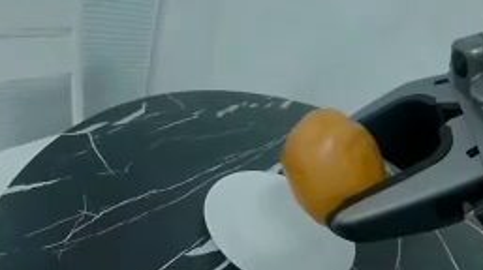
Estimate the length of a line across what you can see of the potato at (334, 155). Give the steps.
Real size ≈ 6.4 cm
Edge pixels: (291, 189), (367, 131)
Size in pixels = √((367 - 291)² + (189 - 131)²) = 96 px
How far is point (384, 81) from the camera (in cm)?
65.4
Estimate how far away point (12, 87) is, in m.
0.742
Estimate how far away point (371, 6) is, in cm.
64.0
